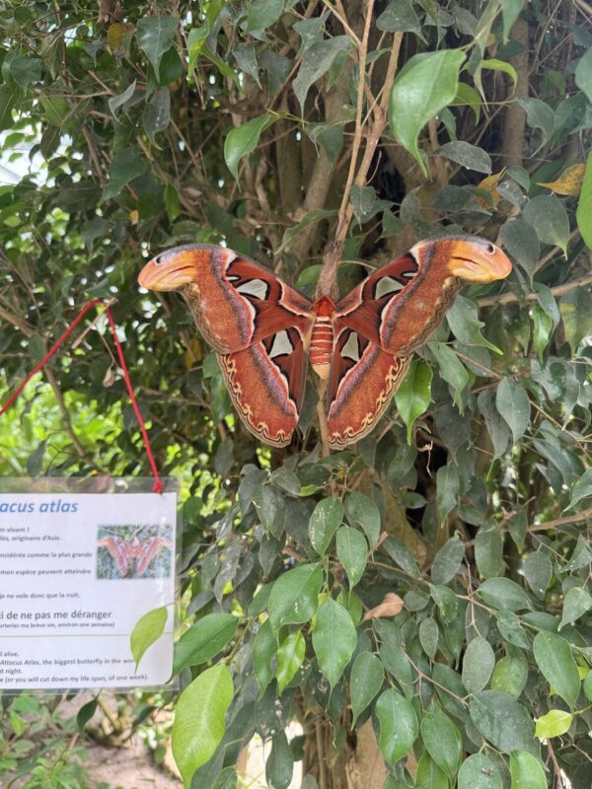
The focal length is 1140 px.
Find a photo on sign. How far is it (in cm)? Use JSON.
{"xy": [134, 551], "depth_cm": 90.4}
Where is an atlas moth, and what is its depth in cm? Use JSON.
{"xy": [320, 328], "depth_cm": 77.3}
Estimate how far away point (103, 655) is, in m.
0.888
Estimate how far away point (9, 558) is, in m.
0.896
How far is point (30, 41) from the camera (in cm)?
84.2
